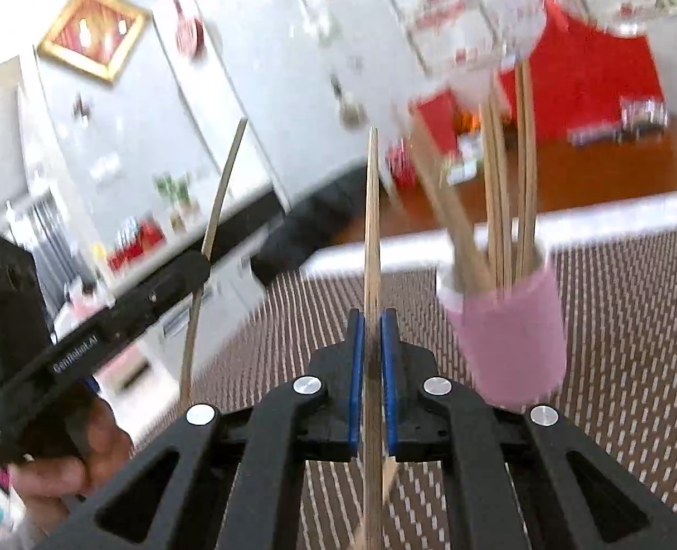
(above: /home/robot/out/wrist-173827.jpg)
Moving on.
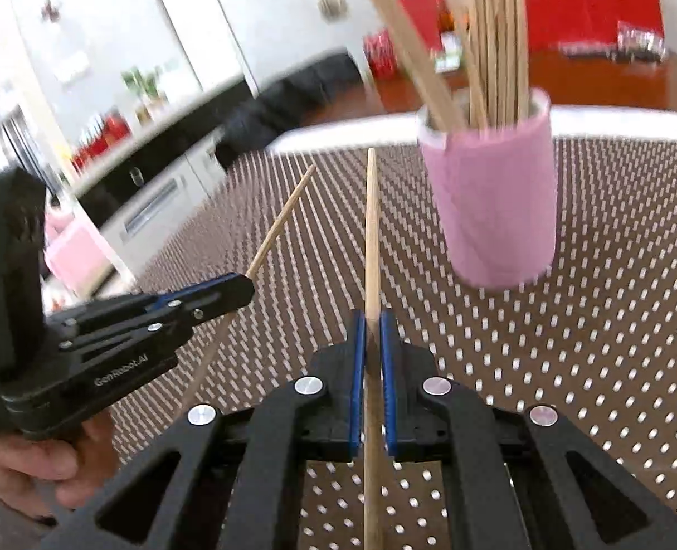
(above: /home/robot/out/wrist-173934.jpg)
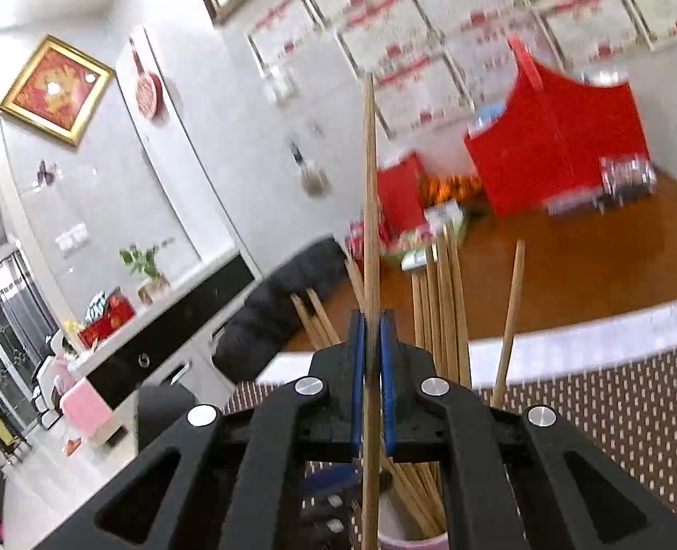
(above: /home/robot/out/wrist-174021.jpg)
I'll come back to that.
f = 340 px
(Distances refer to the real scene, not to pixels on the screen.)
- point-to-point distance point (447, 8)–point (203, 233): 1.40 m
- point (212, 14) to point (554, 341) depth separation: 0.60 m
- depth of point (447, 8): 0.66 m
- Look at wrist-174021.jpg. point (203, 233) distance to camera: 1.58 m
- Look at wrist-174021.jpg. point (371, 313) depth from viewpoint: 0.13 m
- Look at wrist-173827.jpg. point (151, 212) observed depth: 1.37 m
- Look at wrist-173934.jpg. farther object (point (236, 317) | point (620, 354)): point (236, 317)
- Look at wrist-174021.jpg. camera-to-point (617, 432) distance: 0.20 m
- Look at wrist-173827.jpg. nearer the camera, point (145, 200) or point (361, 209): point (361, 209)
